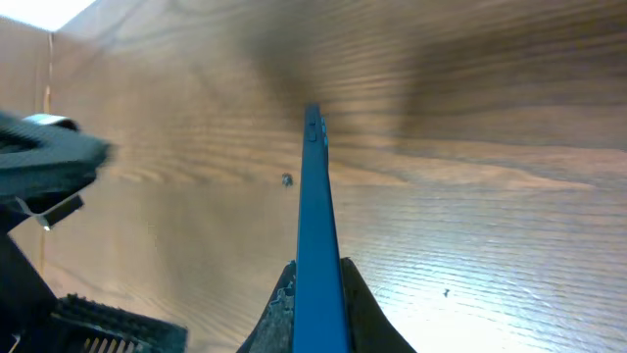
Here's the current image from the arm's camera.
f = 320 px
Depth of the spot at (31, 90) from the viewer? Give it in centimeters. Number only. 73
How far does the camera sit from the spot at (221, 247)? Give it in centimeters. Number only. 37
How far would I have to move to get from the spot at (31, 90) to the spot at (90, 86) in a straight line? Give it in centimeters. Number only. 25
What's the depth of the spot at (265, 167) in this frame? Give it in centimeters. Number only. 33
Which is the more faraway one, the spot at (406, 219) or the spot at (95, 195)? spot at (95, 195)
